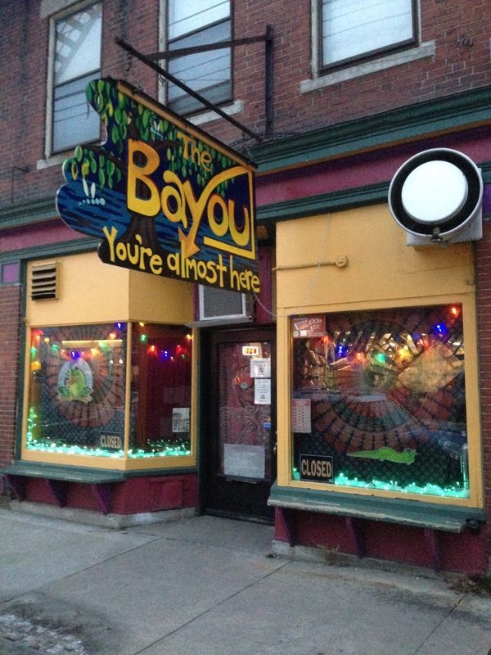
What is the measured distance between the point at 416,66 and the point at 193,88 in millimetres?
2789

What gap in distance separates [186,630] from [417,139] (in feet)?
14.8

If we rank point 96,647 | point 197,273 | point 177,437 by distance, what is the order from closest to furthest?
point 96,647 < point 197,273 < point 177,437

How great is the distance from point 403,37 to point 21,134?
18.2ft

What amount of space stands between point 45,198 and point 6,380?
2.53 meters

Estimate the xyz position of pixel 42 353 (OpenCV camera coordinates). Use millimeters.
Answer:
(-2750, 349, 8031)

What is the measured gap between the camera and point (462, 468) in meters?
5.10

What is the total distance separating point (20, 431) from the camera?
315 inches

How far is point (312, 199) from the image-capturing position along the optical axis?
19.6ft

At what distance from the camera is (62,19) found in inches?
336

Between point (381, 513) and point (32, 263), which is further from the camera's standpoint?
point (32, 263)

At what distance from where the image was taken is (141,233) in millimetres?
4309

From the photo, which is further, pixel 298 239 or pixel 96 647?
pixel 298 239

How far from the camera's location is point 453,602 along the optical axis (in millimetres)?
4562

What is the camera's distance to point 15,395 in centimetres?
804

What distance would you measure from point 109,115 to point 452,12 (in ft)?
11.5

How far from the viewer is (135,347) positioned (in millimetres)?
7188

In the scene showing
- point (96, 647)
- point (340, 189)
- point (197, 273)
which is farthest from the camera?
point (340, 189)

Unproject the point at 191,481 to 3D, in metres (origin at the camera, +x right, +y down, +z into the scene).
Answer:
(-0.66, 1.88, 7.27)

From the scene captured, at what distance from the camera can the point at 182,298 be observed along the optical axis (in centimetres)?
747

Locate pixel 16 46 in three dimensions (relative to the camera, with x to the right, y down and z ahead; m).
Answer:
(-3.39, -4.17, 8.80)

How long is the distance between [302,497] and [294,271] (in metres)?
2.23
